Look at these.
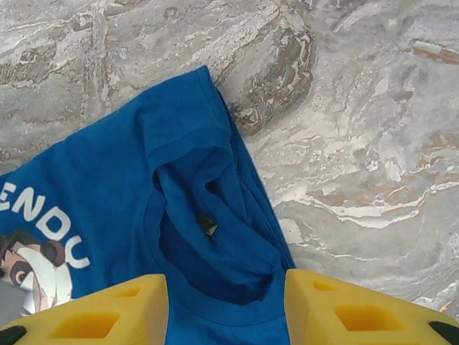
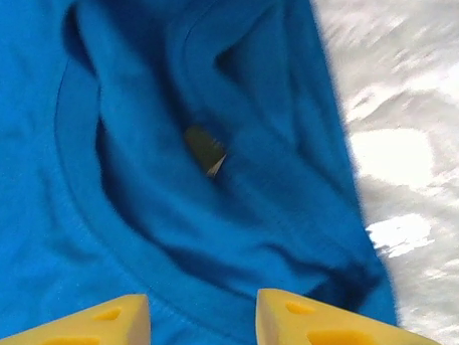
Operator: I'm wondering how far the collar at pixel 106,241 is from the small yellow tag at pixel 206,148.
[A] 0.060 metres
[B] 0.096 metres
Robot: [A] 0.060 metres
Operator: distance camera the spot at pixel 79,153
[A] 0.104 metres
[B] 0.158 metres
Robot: [B] 0.158 metres
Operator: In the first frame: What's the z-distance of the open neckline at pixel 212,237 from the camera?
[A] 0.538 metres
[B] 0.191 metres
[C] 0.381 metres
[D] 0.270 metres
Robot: [D] 0.270 metres
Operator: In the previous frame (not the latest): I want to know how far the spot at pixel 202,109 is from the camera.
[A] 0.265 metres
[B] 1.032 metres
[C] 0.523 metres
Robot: [A] 0.265 metres
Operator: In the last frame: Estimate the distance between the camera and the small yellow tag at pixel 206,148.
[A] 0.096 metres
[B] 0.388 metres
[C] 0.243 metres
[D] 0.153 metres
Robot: [D] 0.153 metres
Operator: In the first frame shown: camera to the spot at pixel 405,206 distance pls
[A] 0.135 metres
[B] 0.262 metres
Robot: [B] 0.262 metres
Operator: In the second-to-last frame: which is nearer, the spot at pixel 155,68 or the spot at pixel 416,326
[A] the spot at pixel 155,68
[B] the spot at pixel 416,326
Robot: [B] the spot at pixel 416,326
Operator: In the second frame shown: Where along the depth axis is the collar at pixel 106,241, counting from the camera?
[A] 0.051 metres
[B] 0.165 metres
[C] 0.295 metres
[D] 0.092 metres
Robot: [B] 0.165 metres
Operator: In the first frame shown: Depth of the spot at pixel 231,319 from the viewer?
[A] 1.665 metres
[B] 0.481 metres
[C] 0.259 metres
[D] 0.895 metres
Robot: [C] 0.259 metres
